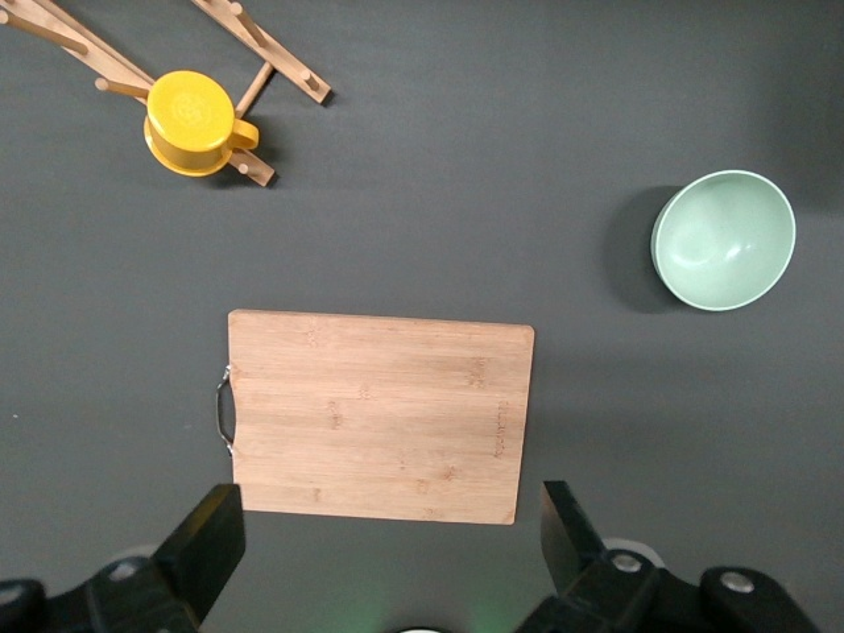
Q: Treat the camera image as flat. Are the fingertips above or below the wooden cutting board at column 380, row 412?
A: The fingertips appear below the wooden cutting board at column 380, row 412 in the camera image.
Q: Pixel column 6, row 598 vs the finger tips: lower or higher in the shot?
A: In the shot, pixel column 6, row 598 appears lower than the finger tips.
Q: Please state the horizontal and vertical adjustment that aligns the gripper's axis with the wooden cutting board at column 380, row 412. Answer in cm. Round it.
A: To line the gripper up with the wooden cutting board at column 380, row 412 in its own frame, it should move 4 cm left and 7 cm down.
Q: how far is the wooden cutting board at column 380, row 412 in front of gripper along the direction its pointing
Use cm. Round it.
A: The fingertips would come level with the wooden cutting board at column 380, row 412 after a forward move of 40 cm.
